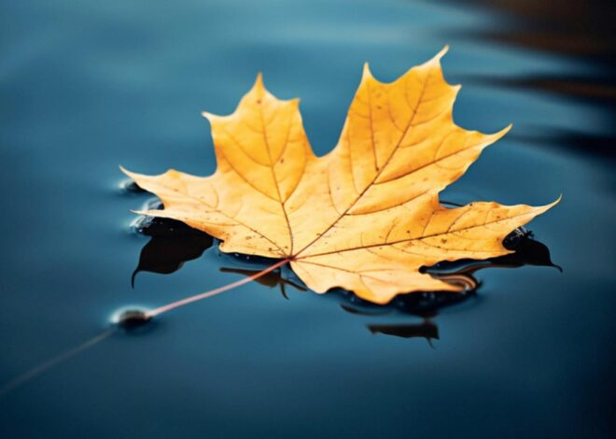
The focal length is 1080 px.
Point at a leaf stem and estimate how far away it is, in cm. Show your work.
Location: (216, 290)
Endpoints: (148, 315), (288, 261)
Span in the image = √((288 - 148)² + (315 - 261)²) = 150 px
Real span ≈ 4.3 cm
Depth = focal length × real span / span in the image = 1080 × 4.3 / 150 = 31.0 cm
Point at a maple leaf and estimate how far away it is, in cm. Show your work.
Location: (347, 190)
Endpoints: (127, 171), (556, 201)
Span in the image = √((556 - 127)² + (201 - 171)²) = 430 px
Real span ≈ 12.6 cm
Depth = focal length × real span / span in the image = 1080 × 12.6 / 430 = 31.6 cm
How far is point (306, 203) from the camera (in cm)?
32.1
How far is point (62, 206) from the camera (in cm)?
35.0
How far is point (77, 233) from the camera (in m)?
0.337
